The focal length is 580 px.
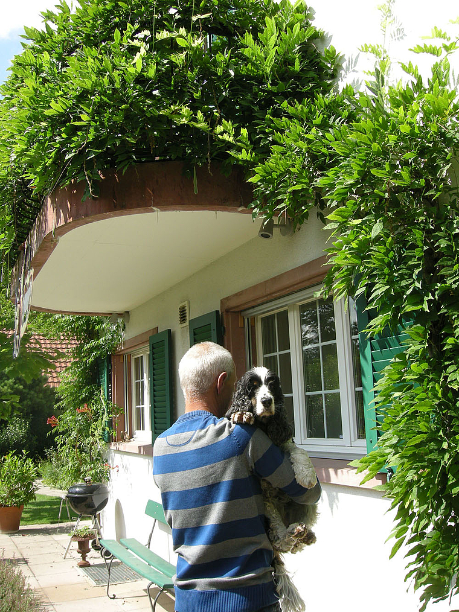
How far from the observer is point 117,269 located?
5.80m

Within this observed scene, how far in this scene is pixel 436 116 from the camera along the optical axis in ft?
8.25

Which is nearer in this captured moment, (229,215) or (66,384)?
(229,215)

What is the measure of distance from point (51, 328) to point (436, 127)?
872 cm

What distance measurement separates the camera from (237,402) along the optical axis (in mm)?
2012

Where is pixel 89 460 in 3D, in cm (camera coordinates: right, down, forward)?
(-228, 251, 939)

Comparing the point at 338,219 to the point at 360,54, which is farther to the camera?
the point at 360,54

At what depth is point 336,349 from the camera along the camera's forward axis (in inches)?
161

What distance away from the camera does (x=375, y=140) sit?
8.54 feet

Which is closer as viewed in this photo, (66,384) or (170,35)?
(170,35)

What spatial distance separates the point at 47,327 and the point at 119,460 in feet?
9.81

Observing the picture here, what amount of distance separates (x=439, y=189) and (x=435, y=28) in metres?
0.90

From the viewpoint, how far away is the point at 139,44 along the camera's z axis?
11.9 ft

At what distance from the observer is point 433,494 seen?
2262 millimetres

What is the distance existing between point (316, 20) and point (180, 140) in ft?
4.35

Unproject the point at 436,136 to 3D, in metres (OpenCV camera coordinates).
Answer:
(0.91, -0.75, 2.53)

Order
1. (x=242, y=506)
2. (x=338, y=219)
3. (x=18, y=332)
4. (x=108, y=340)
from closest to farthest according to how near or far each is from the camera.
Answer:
(x=242, y=506) < (x=338, y=219) < (x=18, y=332) < (x=108, y=340)

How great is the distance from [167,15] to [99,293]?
3840 millimetres

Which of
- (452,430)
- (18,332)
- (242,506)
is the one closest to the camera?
(242,506)

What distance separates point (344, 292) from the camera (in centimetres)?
285

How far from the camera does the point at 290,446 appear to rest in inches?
78.4

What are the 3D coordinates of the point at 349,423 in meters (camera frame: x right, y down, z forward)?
(0.81, 0.80, 3.91)

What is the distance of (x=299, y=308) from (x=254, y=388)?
2.60 meters
